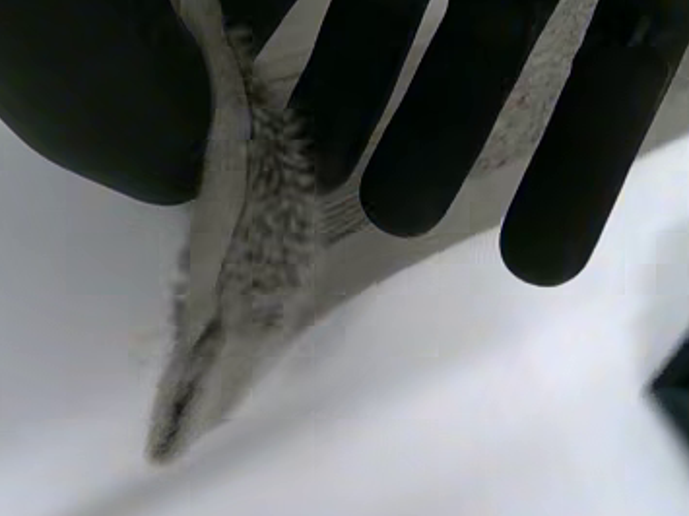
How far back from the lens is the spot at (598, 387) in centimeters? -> Around 27.2 cm
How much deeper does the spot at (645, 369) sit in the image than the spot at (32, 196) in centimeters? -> Around 8.0 cm
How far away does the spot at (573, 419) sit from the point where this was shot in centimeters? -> Around 26.6 cm
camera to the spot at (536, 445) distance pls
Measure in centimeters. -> Around 25.9 cm
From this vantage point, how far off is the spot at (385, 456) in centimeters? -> Around 23.6 cm
